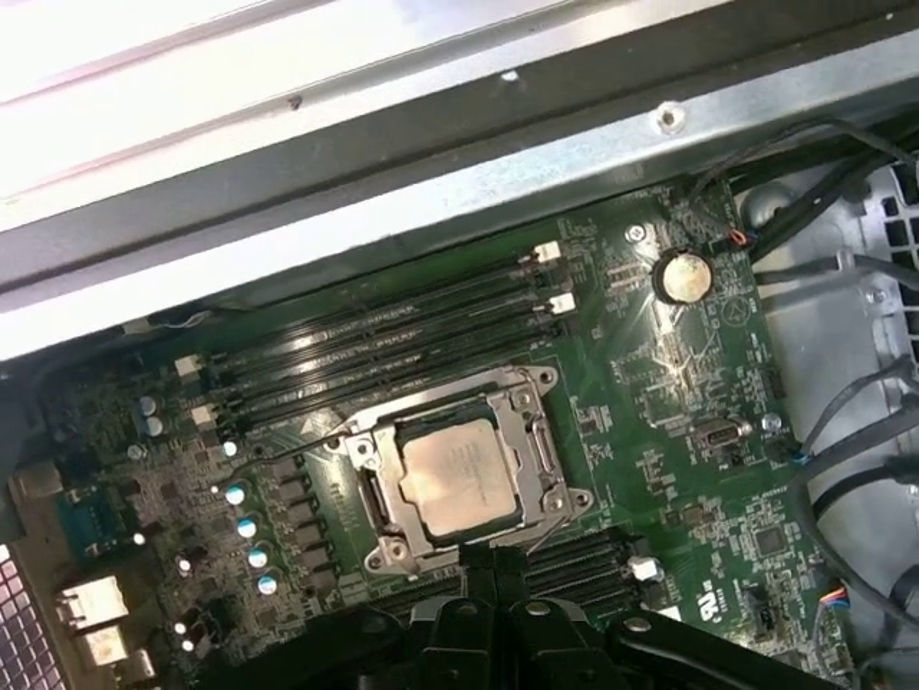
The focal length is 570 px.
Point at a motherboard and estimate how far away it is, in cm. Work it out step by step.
Location: (553, 387)
Edge pixels: (85, 567), (786, 417)
Size in pixels = √((786 − 85)² + (567 − 417)²) = 717 px
Physical size ≈ 30.7 cm
Depth = focal length × physical size / size in pixels = 570 × 30.7 / 717 = 24.4 cm
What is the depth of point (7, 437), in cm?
19.1
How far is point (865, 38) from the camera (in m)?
0.087
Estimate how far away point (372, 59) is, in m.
0.254
